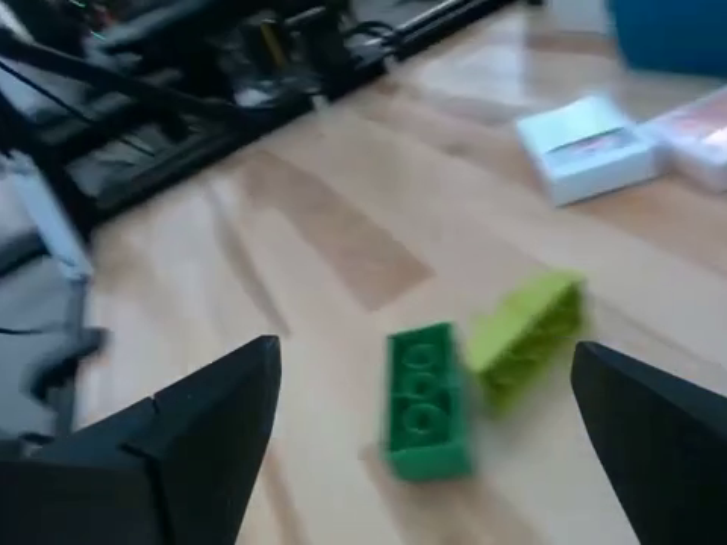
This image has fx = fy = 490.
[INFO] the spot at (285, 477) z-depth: 22.2 cm
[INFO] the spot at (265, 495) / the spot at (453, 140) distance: 31.3 cm
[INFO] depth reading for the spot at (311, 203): 42.6 cm
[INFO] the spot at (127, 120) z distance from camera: 88.5 cm
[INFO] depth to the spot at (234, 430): 8.2 cm
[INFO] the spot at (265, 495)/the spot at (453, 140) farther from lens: the spot at (453, 140)
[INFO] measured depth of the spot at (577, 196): 28.7 cm
